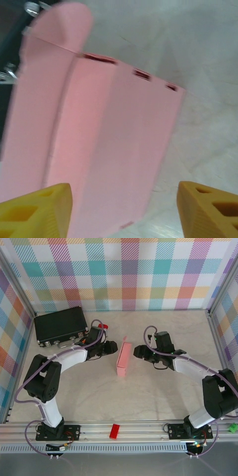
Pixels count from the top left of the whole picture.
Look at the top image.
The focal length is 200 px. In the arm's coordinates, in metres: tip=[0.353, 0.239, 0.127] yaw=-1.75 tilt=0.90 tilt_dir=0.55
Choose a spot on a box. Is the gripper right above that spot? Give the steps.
Box: pixel (98, 139)
Going straight down, the gripper lands at: (204, 172)
Error right in the picture ≈ -0.036 m
Error up in the picture ≈ 0.028 m
Picture right, in the arm's axes = (cos(yaw), sin(yaw)) = (cos(-1.75), sin(-1.75)) = (-0.178, -0.984)
Picture up, in the arm's axes = (-sin(yaw), cos(yaw)) = (0.984, -0.178)
Move = error right × picture right + error up × picture up = -0.036 × (-0.178, -0.984) + 0.028 × (0.984, -0.178) = (0.034, 0.030) m
New position = tip + move = (0.353, 0.239) + (0.034, 0.030) = (0.387, 0.269) m
Length of the move = √(0.034² + 0.030²) = 0.045 m
Lined up (within 0.02 m)? 0.045 ≥ 0.02, so no
